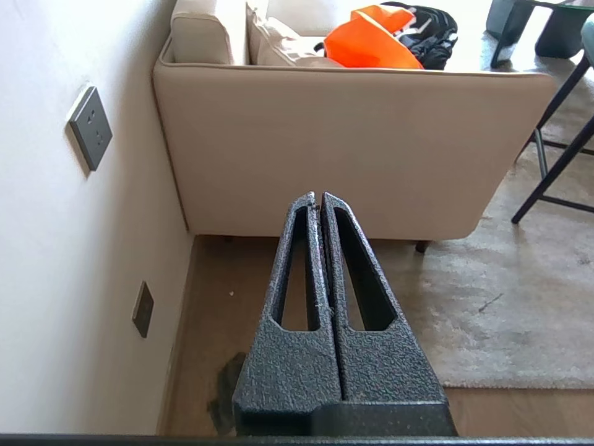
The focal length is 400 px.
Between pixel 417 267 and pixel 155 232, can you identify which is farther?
pixel 417 267

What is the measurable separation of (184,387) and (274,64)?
33.37 inches

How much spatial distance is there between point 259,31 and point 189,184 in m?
0.43

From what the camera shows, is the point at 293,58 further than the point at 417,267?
No

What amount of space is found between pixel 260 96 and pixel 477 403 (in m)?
0.94

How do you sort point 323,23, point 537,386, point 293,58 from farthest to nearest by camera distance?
point 323,23
point 537,386
point 293,58

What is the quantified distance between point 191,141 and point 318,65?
13.71 inches

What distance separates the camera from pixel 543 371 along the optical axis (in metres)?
1.11

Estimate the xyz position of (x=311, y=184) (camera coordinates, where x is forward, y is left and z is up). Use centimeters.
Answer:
(102.6, -3.5, 9.6)

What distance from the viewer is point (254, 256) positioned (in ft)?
4.30

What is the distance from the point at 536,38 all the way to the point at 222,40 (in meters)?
2.44

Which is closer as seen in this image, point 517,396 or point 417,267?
point 517,396

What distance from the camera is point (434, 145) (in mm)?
941

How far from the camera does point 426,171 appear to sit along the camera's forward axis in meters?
1.00

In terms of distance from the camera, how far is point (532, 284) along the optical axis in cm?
129.8

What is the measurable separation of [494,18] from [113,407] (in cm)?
276.8

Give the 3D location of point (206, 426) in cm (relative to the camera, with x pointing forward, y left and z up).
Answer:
(97.6, 22.3, -50.1)

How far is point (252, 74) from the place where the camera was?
799 mm

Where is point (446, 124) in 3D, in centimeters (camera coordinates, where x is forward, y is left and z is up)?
(89.7, -32.5, 21.6)

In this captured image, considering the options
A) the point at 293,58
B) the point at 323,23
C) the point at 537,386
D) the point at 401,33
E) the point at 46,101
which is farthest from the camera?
the point at 323,23

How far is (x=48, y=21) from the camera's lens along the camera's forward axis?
431 mm

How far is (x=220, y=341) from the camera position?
1119 millimetres

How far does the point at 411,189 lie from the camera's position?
104.8cm
